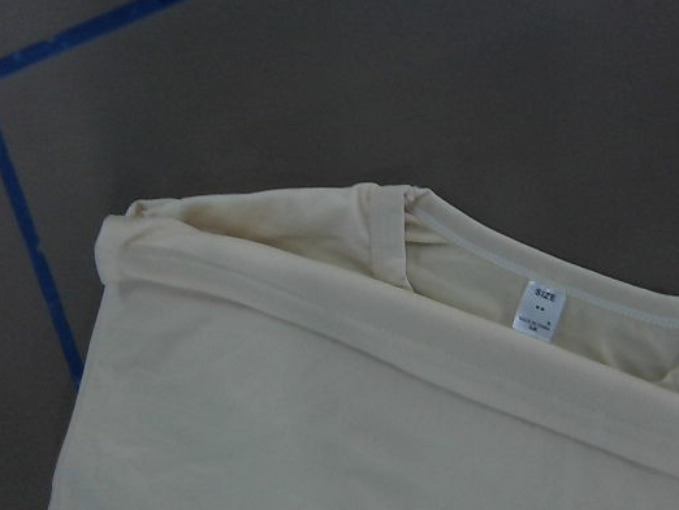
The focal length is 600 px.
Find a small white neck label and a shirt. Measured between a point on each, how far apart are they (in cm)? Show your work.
Small white neck label: pixel (536, 316), depth ≈ 30.7 cm
Shirt: pixel (308, 358), depth ≈ 33.4 cm
Difference in the image plane ≈ 12.2 cm
Depth difference = 33.4 - 30.7 = 2.7 cm
Total distance = sqrt(difference in the image plane^2 + depth difference^2) = sqrt(12.2^2 + 2.7^2) = 12.5 cm
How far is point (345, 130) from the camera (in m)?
0.317
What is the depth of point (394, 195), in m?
0.305
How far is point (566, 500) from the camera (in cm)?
30.4
